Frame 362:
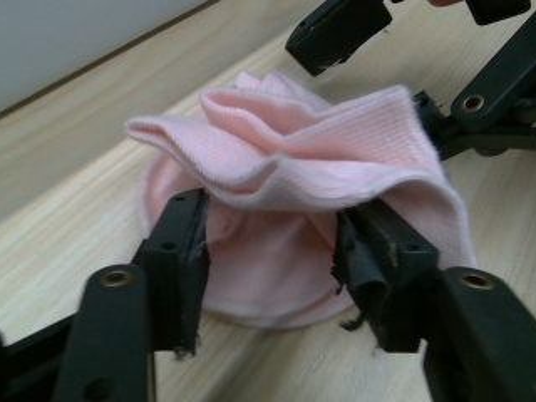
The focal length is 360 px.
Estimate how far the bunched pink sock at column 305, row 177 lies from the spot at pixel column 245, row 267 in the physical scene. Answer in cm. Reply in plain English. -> A string stretched from the spot at pixel column 245, row 267 to the bunched pink sock at column 305, row 177 would measure 3.5 cm.
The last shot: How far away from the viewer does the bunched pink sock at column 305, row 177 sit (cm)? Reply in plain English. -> The camera sees the bunched pink sock at column 305, row 177 at a depth of 8.5 cm.
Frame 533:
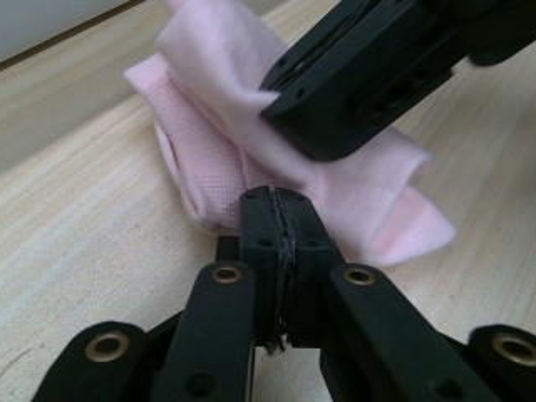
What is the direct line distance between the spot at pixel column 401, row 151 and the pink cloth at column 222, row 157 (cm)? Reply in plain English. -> The distance from the spot at pixel column 401, row 151 to the pink cloth at column 222, row 157 is 4.9 cm.
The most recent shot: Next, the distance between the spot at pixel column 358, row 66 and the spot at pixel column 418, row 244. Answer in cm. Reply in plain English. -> A string stretched from the spot at pixel column 358, row 66 to the spot at pixel column 418, row 244 would measure 5.1 cm.
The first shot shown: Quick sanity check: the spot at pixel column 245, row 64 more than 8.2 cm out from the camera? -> Yep.
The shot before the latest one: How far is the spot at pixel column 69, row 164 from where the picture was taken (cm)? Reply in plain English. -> Seen from the camera, the spot at pixel column 69, row 164 lies at a depth of 13.2 cm.
